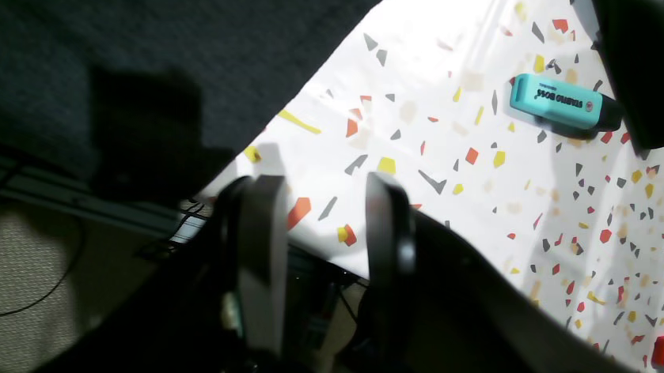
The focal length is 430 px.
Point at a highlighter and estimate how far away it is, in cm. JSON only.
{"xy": [571, 106], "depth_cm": 29.0}
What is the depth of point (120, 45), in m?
0.181
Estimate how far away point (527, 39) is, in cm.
28.0
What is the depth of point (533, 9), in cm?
27.8
